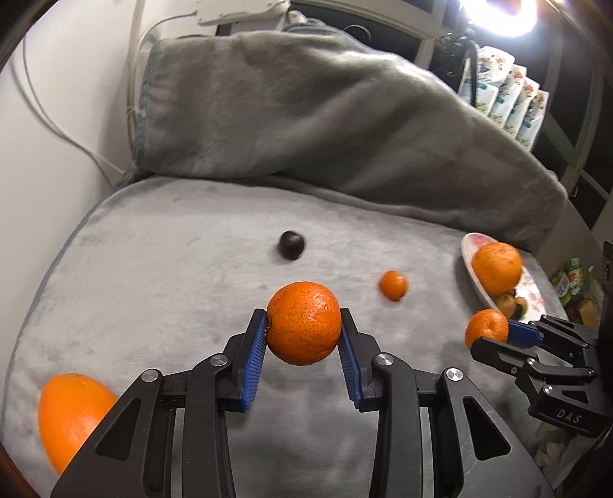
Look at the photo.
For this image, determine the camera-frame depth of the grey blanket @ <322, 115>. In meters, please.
0.225 m.
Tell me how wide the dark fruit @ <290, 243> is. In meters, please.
0.023 m.
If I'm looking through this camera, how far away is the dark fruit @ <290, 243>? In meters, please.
0.206 m.
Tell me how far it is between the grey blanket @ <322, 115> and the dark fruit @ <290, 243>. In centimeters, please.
14.7 cm.
